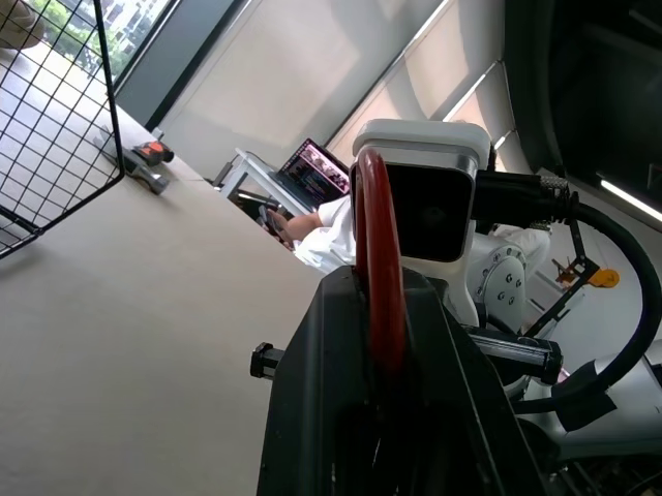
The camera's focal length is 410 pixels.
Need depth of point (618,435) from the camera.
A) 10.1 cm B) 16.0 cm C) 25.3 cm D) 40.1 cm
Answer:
C
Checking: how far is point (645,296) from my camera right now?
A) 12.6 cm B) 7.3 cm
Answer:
A
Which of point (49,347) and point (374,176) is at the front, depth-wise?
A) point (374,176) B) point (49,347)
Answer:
A
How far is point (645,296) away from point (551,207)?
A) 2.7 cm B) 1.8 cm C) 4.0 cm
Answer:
C
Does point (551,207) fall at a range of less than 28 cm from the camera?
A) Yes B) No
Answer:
A
